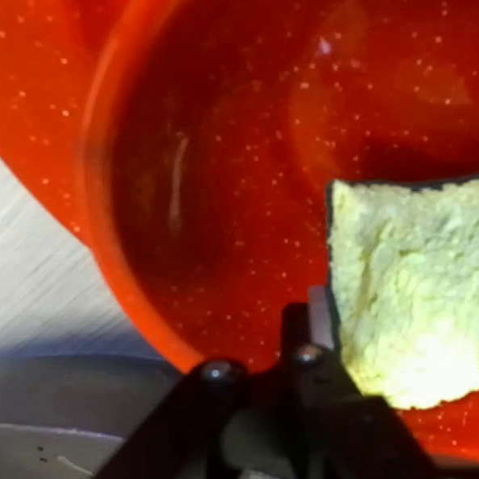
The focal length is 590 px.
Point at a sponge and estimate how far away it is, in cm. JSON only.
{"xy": [427, 238], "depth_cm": 15.3}
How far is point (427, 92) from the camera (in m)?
0.159
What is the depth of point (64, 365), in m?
0.235
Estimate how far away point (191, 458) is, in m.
0.096
